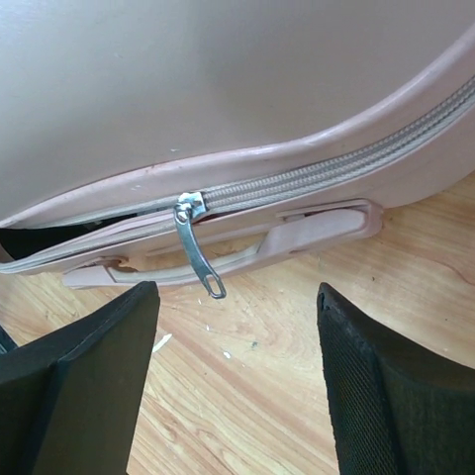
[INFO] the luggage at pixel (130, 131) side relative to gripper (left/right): Left.
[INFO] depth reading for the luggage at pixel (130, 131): 14 cm.
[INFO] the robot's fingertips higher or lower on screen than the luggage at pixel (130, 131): Lower.
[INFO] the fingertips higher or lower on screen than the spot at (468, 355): Higher.
